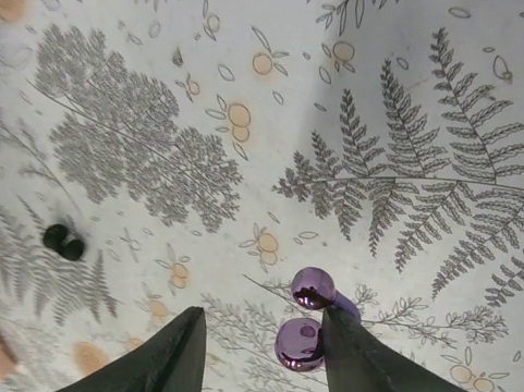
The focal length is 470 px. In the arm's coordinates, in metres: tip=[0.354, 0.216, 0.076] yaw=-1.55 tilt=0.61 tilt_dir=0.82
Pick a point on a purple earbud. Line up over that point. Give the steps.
Purple earbud: at (297, 343)
Where the gripper would land: (338, 234)
Error right in the picture: about 0.011 m (measured parallel to the ground, though from here the point appears left of the landing spot)
Error up in the picture: about -0.009 m
Picture right, in the arm's axes = (cos(yaw), sin(yaw)) = (cos(-1.55), sin(-1.55)) = (0.021, -1.000)
Picture up, in the arm's axes = (-sin(yaw), cos(yaw)) = (1.000, 0.021)
Move = error right * picture right + error up * picture up = 0.011 * (0.021, -1.000) + (-0.009) * (1.000, 0.021) = (-0.009, -0.011) m
New position = tip + move = (0.354, 0.216) + (-0.009, -0.011) = (0.345, 0.205) m
Length of the move = sqrt((-0.009)^2 + (-0.011)^2) = 0.014 m
Lined up already (within 0.02 m)? 0.014 < 0.02, so yes
